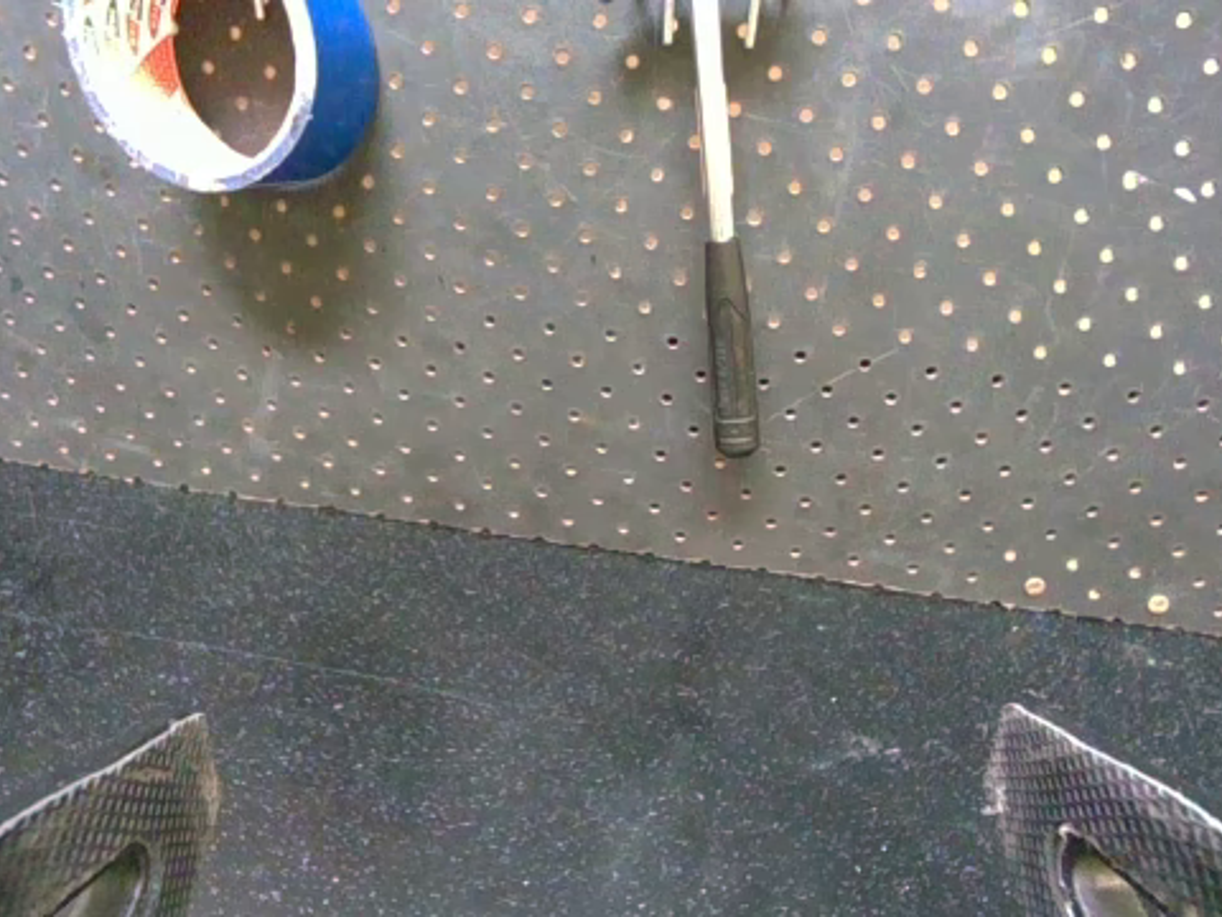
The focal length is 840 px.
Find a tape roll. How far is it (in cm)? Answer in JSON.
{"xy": [227, 123], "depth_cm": 33.0}
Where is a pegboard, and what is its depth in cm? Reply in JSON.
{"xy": [1080, 194], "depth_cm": 29.0}
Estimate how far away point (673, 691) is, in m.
0.312
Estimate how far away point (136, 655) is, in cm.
31.4
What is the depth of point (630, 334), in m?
0.339
